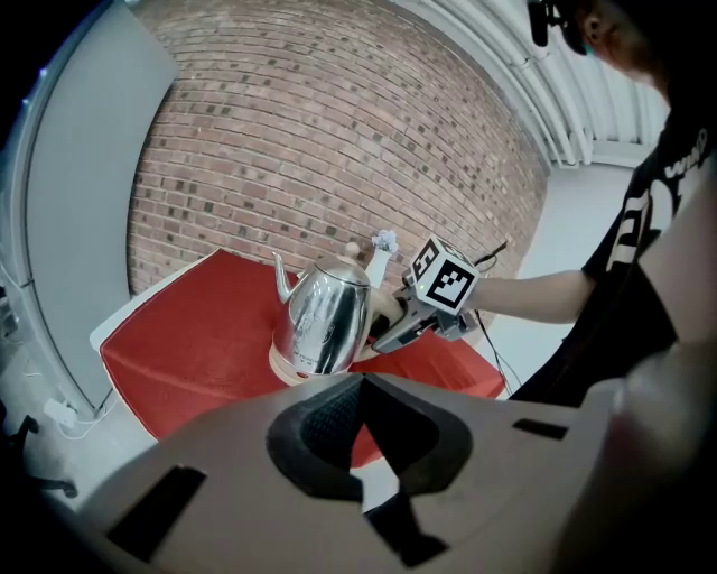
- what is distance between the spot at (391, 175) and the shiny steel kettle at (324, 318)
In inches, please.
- 29.8 in
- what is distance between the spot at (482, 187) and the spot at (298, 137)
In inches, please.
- 41.9 in
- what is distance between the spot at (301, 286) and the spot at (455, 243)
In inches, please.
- 39.3 in
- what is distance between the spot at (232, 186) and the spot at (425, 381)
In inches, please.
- 37.8 in
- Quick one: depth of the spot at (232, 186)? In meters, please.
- 0.532 m
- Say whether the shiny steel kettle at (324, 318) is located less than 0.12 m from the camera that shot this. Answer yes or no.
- no
